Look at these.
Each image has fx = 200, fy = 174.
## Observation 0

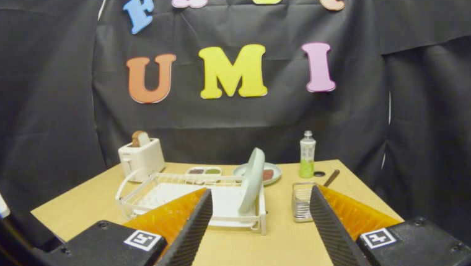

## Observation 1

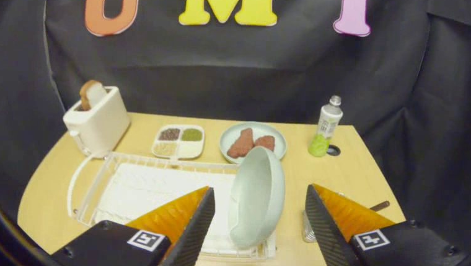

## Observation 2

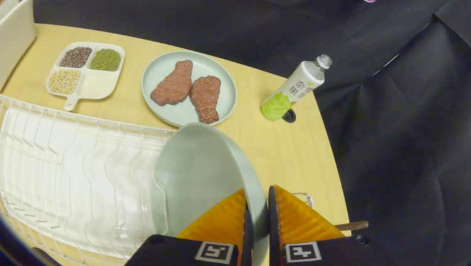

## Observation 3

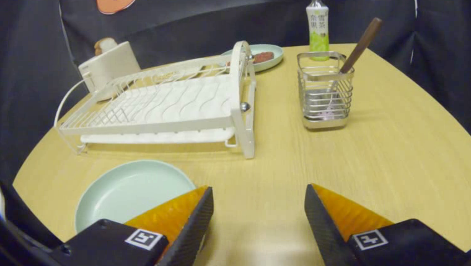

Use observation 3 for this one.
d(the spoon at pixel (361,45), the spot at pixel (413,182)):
0.20 m
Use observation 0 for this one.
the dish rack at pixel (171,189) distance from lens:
0.65 m
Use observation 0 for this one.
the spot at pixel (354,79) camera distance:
0.87 m
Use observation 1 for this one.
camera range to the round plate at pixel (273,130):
0.63 m
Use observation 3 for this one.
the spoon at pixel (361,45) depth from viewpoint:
0.18 m
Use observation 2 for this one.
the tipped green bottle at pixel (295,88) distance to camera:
0.37 m
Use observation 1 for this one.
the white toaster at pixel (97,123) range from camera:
0.46 m
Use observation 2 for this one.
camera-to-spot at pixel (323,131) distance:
0.55 m
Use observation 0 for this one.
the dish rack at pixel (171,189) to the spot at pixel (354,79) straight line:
1.02 m
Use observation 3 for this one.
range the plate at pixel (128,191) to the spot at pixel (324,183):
0.25 m
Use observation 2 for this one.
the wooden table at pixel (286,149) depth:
0.46 m
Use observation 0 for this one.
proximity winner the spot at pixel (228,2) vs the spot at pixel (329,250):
The spot at pixel (329,250)
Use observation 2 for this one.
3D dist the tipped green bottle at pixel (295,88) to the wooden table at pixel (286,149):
0.17 m
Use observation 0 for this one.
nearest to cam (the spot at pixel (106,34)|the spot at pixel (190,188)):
The spot at pixel (190,188)
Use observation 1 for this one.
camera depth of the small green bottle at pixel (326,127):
0.49 m
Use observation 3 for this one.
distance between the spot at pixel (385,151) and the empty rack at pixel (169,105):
0.40 m
